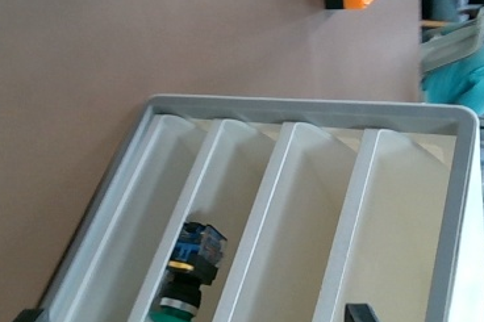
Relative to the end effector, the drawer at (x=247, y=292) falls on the right.
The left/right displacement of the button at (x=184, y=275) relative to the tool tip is 1.0 in to the left.
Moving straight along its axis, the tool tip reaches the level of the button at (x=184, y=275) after 8.3 in.
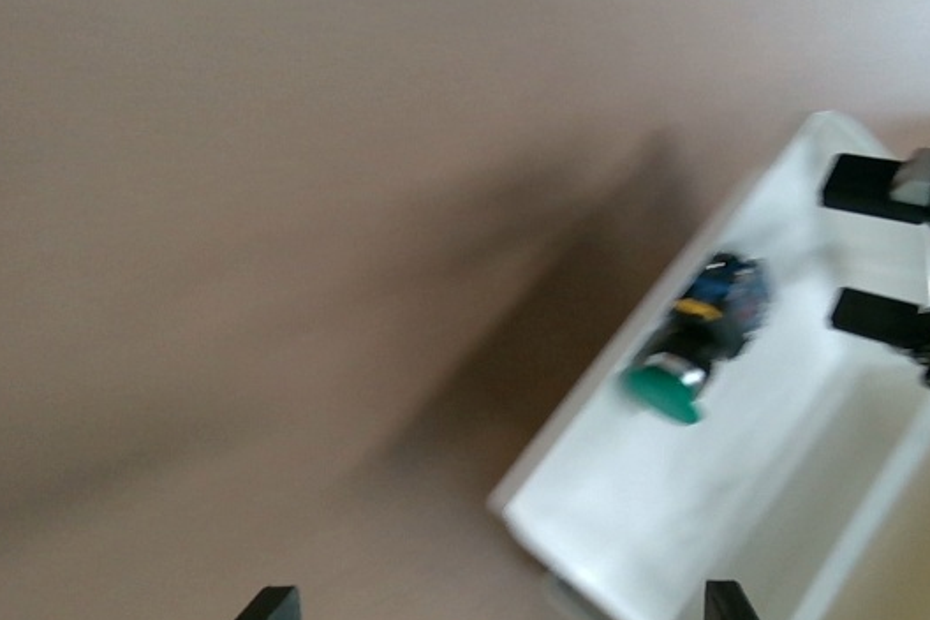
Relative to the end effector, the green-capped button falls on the right.
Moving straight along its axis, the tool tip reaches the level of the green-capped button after 7.1 in.
